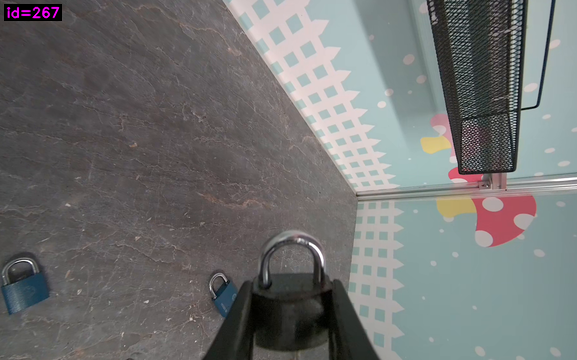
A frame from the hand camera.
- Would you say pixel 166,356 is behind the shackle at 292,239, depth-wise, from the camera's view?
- Yes.
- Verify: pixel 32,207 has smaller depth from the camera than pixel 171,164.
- Yes.
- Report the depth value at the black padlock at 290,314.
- It's 3.0in away.
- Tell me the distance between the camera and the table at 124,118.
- I'd say 10.9in.
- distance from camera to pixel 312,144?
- Depth: 25.5in.
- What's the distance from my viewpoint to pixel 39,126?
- I'd estimate 8.6in.
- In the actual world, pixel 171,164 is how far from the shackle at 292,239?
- 11.7in
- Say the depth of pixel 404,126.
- I'd estimate 24.1in.
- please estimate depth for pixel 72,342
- 9.0in from the camera.
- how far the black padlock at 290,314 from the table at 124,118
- Around 12.4in.
